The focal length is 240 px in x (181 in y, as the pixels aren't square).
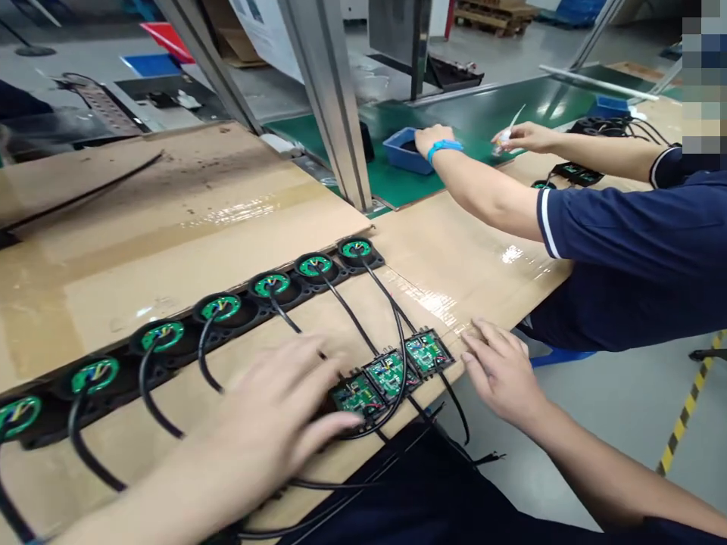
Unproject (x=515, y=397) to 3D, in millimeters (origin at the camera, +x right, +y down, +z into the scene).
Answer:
(167, 186, 231)

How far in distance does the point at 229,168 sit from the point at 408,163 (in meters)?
0.356

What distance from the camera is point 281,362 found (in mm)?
228

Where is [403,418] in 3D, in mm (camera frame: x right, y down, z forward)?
(51, 239, 290)

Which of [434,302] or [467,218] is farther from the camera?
[467,218]

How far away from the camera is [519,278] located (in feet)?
1.214

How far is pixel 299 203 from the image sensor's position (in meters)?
0.460

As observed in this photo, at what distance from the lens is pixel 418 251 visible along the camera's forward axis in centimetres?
42.0

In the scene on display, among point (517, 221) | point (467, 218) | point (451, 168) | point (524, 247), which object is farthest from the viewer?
point (467, 218)

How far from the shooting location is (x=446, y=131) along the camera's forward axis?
0.426 meters

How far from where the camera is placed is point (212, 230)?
44.5 cm

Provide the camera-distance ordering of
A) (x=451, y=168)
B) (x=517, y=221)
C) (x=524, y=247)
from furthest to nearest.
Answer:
(x=524, y=247) → (x=451, y=168) → (x=517, y=221)

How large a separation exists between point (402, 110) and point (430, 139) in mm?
512

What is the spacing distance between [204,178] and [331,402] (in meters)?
0.551

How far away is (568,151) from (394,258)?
497mm

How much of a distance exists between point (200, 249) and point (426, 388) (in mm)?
417

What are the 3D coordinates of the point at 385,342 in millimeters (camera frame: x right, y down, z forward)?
(34, 133, 344)

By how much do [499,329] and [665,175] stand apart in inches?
21.52

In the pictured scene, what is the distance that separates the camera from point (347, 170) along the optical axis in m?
0.389

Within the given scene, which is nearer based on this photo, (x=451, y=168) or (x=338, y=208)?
(x=451, y=168)

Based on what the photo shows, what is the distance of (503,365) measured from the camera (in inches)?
10.04

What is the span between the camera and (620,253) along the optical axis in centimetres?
21.3

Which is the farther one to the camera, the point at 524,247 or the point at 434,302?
the point at 524,247
